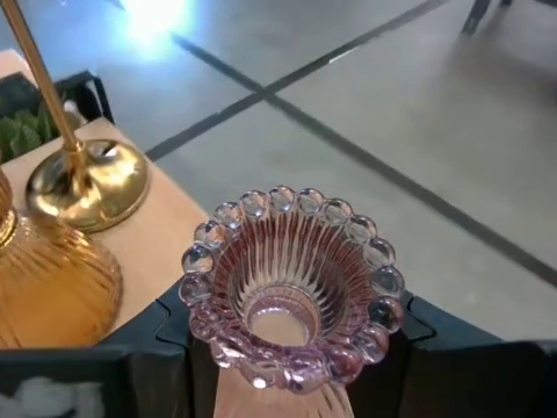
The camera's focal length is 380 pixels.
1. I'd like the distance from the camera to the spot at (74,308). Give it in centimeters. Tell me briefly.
The spot at (74,308) appears at a camera distance of 13.7 centimeters.
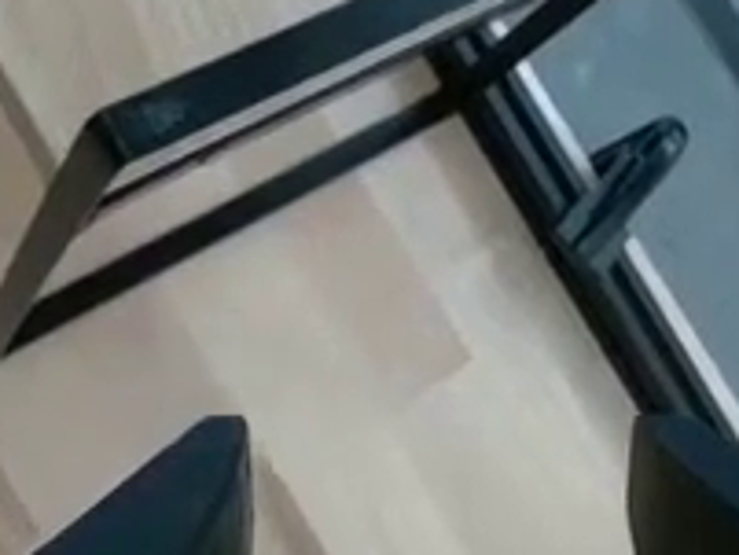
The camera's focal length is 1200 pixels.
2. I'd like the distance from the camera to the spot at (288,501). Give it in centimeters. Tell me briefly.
The spot at (288,501) appears at a camera distance of 39.2 centimeters.
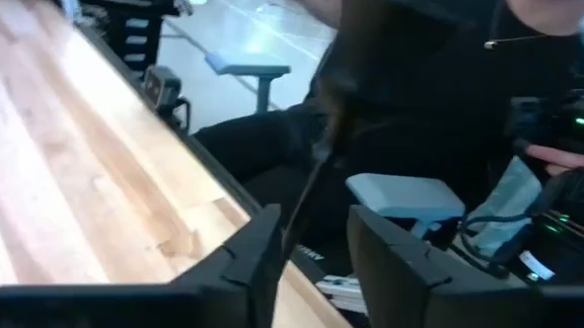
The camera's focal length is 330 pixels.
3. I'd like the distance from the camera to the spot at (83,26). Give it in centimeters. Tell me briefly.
The spot at (83,26) appears at a camera distance of 52.9 centimeters.
